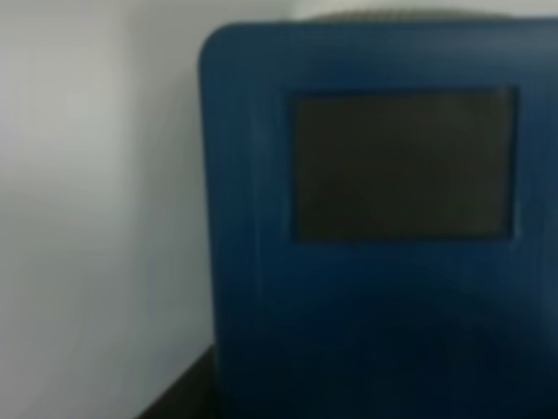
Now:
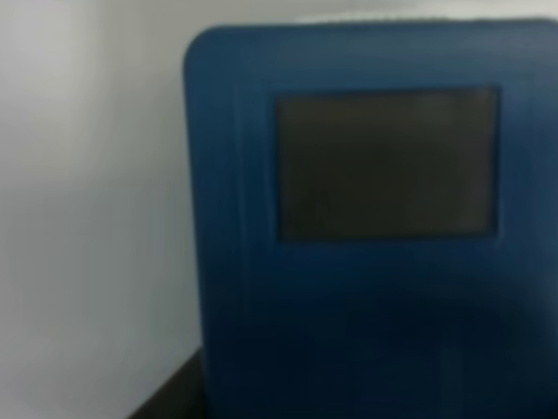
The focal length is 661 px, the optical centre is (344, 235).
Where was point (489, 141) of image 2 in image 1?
moved
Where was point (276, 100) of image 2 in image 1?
moved
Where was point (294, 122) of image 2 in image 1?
moved
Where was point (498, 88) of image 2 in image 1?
moved
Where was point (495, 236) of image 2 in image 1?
moved
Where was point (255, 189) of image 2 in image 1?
moved
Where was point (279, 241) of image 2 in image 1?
moved
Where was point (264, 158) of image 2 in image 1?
moved
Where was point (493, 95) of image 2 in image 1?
moved
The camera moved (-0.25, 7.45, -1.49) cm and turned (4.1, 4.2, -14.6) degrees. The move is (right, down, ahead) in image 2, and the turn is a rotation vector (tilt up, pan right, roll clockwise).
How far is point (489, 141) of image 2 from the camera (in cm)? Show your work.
Match in image 1: it moved, so can't triangulate
Depth ≈ 8.7 cm
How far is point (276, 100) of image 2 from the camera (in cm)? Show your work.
Match in image 1: it moved, so can't triangulate
Depth ≈ 8.6 cm
